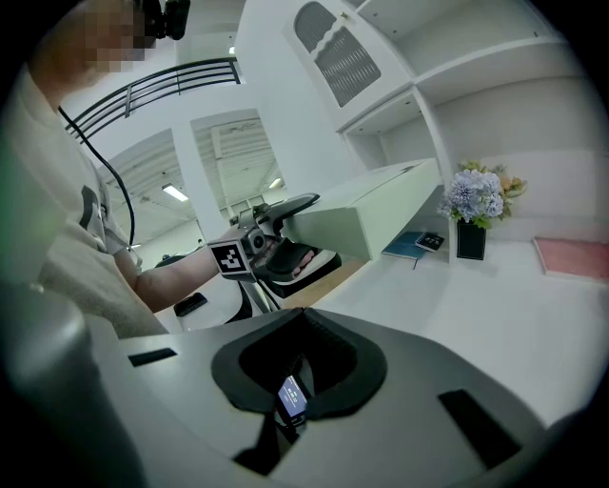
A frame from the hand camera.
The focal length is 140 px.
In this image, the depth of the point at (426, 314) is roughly 23.4 cm.
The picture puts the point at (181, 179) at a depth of 214.4 cm.
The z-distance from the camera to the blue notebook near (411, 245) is 45.7 cm.
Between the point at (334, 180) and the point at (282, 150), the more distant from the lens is the point at (282, 150).
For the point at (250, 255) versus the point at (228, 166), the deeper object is the point at (228, 166).
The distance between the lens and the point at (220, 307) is 58.8 cm.
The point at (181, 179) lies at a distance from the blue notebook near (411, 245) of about 349.3 cm.
